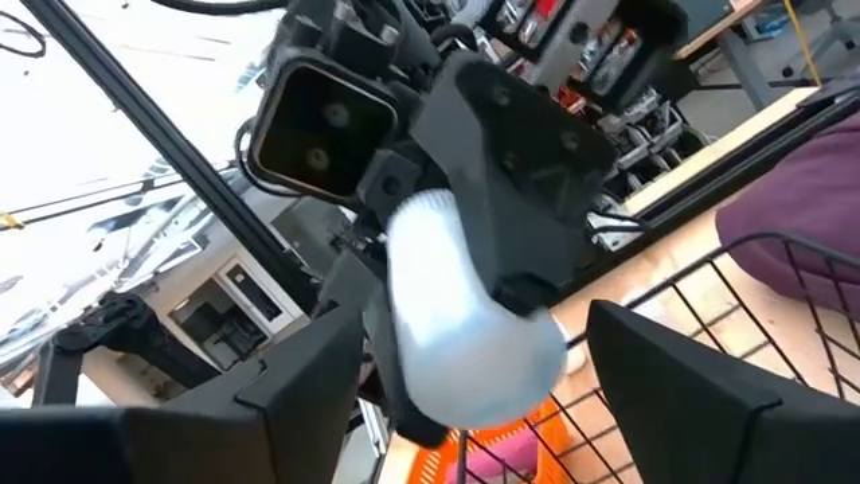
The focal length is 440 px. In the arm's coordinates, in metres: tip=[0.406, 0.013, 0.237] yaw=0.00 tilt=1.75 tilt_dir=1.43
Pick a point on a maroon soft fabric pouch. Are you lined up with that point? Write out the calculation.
Maroon soft fabric pouch: at (801, 200)
Going straight down, the gripper lands at: (474, 319)
Offset right in the picture: about 0.227 m
Offset up in the picture: about 0.224 m
Picture right, in the arm's axes = (cos(yaw), sin(yaw)) = (cos(0.00), sin(0.00)) = (1.000, 0.000)
Picture up, in the arm's axes = (-sin(yaw), cos(yaw)) = (0.000, 1.000)
Move = offset right * picture right + offset up * picture up = 0.227 * (1.000, 0.000) + 0.224 * (0.000, 1.000) = (0.227, 0.224) m
Goal = tip + move = (0.406, 0.013) + (0.227, 0.224) = (0.633, 0.237) m
Distance to move = sqrt(0.227^2 + 0.224^2) = 0.319 m
Lined up (within 0.02 m)? 0.319 >= 0.02, so no
